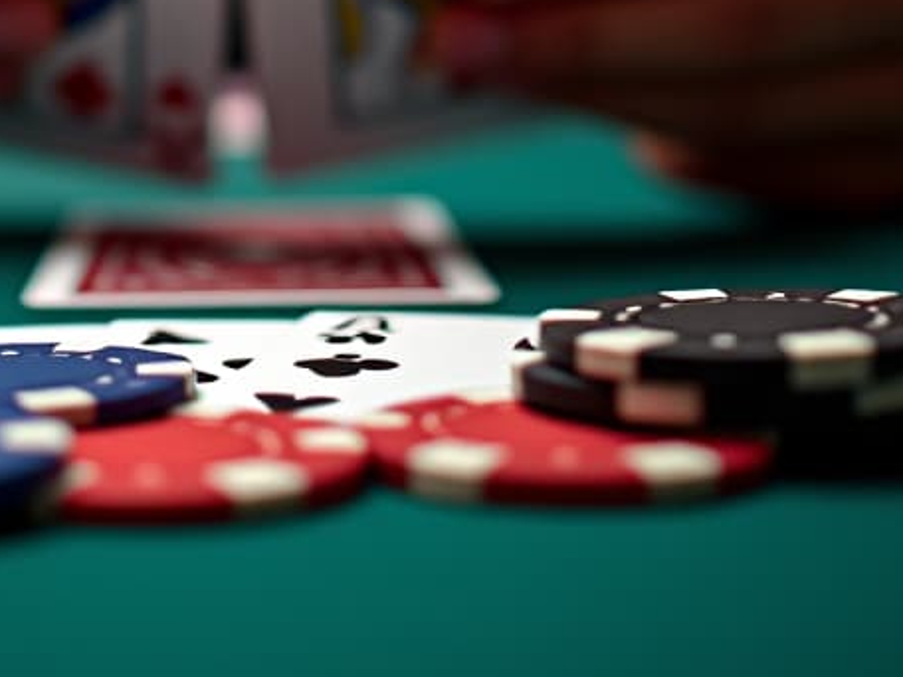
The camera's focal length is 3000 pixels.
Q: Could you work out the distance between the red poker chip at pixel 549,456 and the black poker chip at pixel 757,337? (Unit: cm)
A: 2.6cm
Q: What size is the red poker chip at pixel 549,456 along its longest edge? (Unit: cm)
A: 3.7cm
